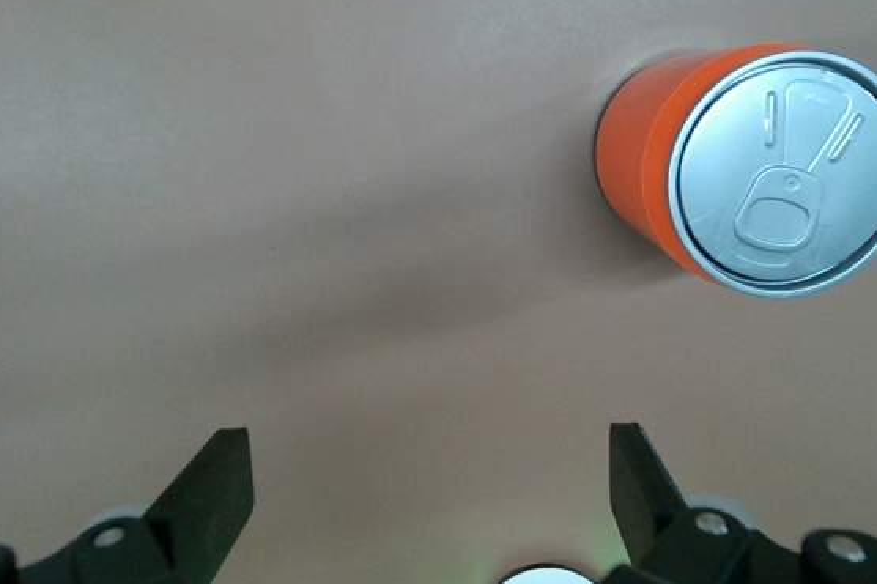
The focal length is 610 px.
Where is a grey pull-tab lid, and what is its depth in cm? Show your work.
Location: (794, 161)
Endpoints: (791, 52), (791, 295)
Size in the image = 295 − 52 = 243 px
Physical size ≈ 16.4 cm
Distance from the camera = focal length × physical size / size in the image = 610 × 16.4 / 243 = 41.2 cm
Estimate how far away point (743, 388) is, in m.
0.645
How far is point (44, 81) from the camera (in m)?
0.596
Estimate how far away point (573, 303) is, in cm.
63.1
